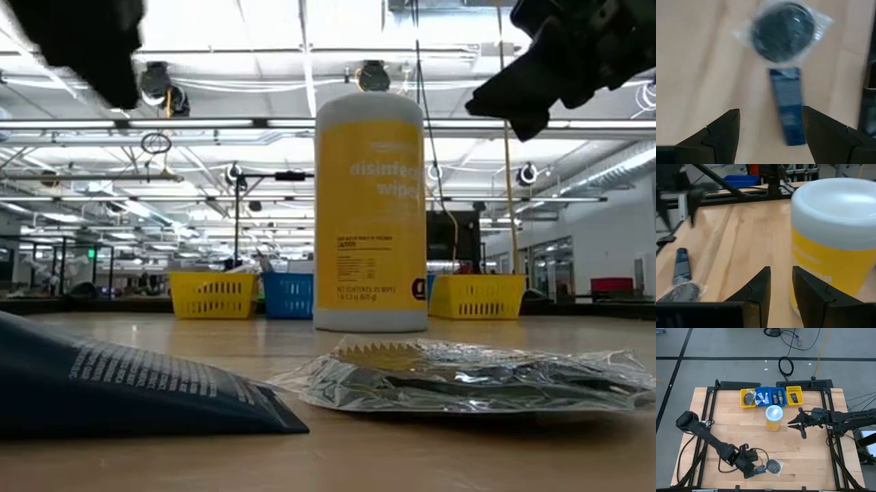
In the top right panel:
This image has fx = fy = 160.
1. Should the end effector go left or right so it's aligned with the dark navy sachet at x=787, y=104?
My answer: right.
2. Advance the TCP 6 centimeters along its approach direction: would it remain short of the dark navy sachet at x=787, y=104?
Yes
